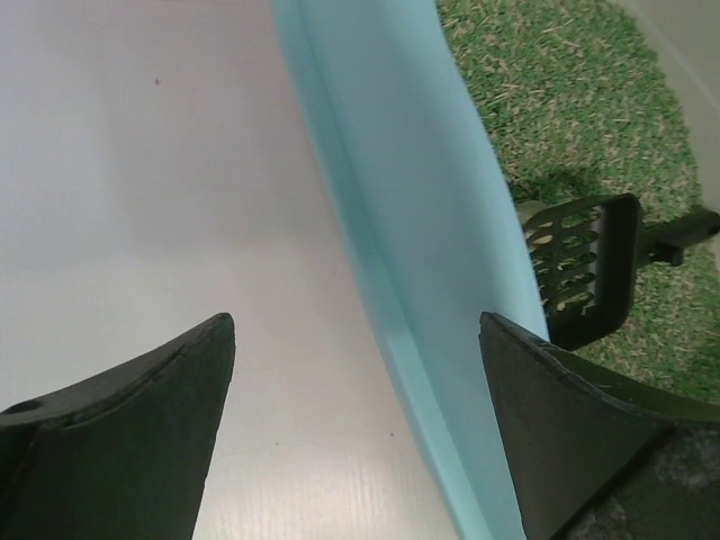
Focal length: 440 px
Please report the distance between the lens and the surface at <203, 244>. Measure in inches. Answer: 10.6
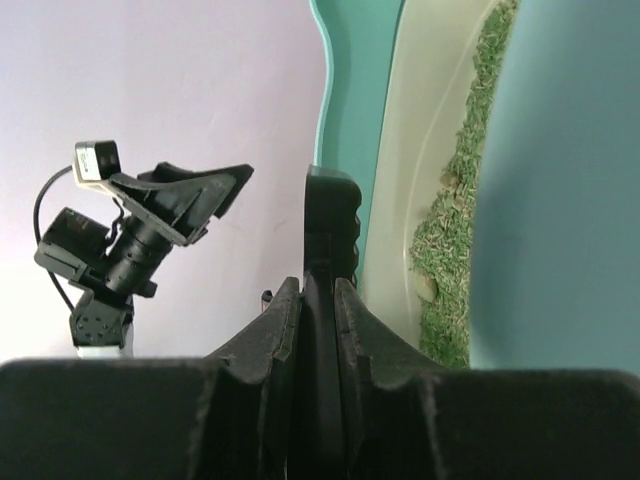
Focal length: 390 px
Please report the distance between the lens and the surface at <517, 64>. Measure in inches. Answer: 4.5
